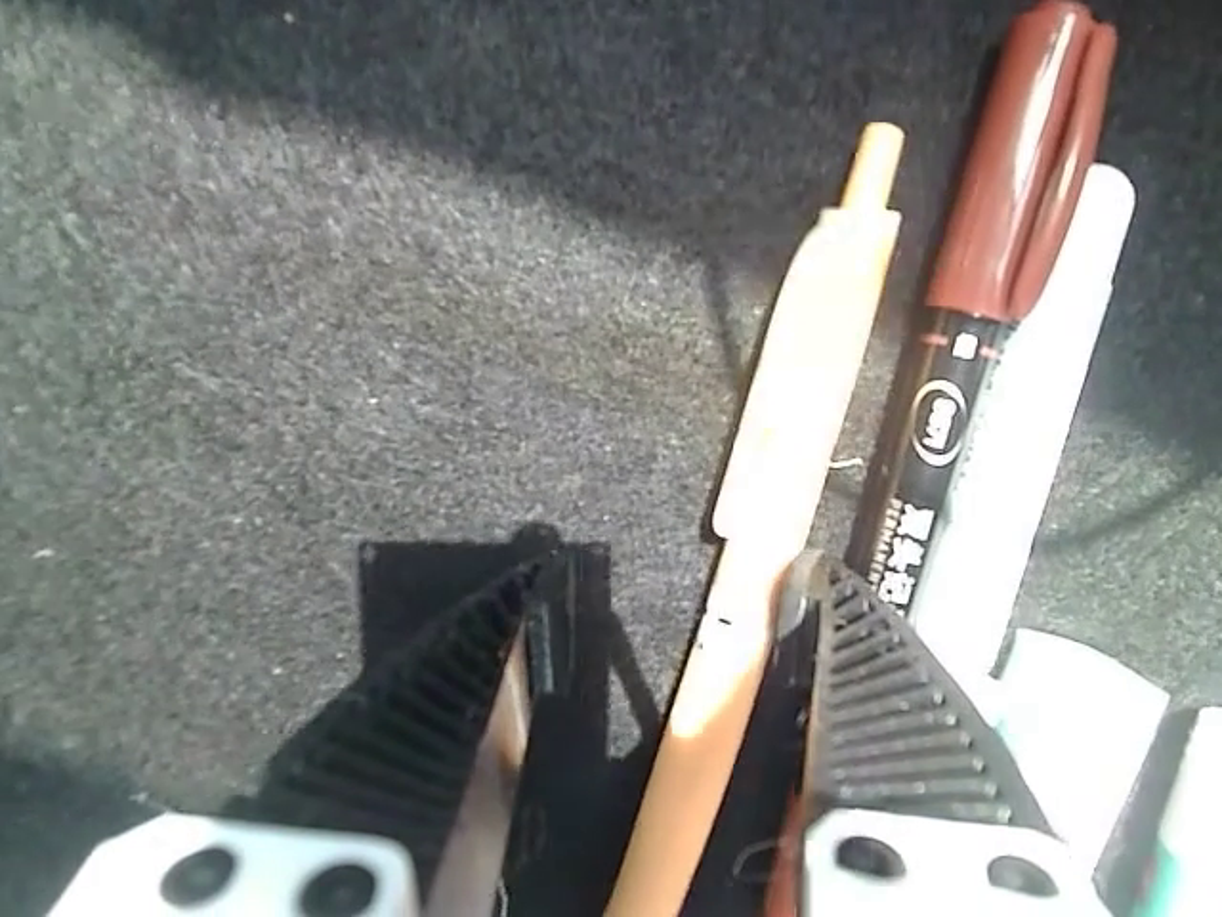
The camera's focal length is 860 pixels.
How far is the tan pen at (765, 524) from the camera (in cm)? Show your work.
True span ≈ 1.4 cm
Edge pixels: (715, 510), (807, 537)
Span in pixels = √((807 - 715)² + (537 - 510)²) = 96 px
Depth = focal length × true span / span in pixels = 860 × 1.4 / 96 = 12.5 cm
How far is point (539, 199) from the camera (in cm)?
12.5
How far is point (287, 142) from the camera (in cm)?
12.4
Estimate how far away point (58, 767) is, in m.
0.133
